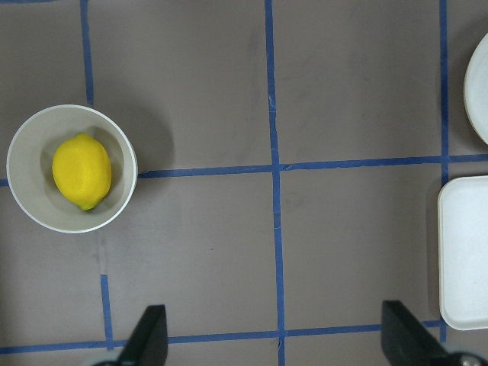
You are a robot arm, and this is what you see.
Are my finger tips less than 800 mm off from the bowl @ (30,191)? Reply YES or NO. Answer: YES.
